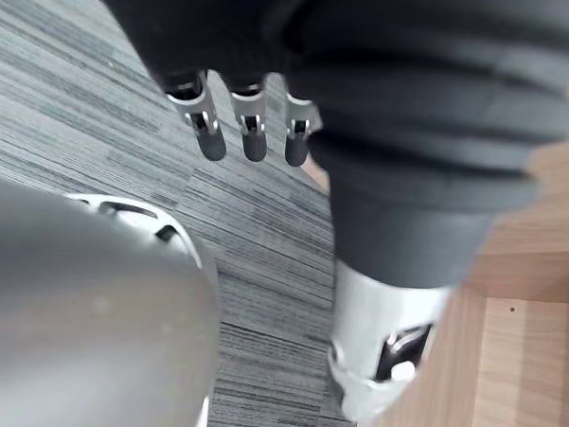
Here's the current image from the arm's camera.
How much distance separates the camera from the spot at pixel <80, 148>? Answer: Its depth is about 0.508 m.
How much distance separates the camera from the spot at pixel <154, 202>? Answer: Its depth is about 0.549 m.
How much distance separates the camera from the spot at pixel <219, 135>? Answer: Its depth is about 0.159 m.
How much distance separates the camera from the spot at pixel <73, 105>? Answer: Its depth is about 0.513 m.
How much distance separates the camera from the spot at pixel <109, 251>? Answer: Its depth is about 0.102 m.
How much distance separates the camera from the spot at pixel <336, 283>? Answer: Its depth is about 0.064 m.
